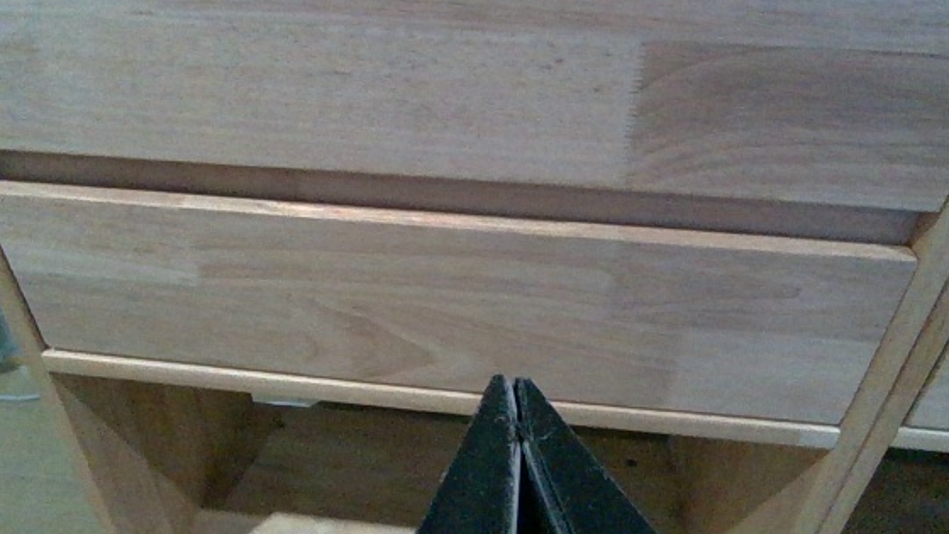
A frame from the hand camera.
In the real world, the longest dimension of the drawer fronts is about 536 millimetres.
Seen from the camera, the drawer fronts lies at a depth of 409 millimetres.
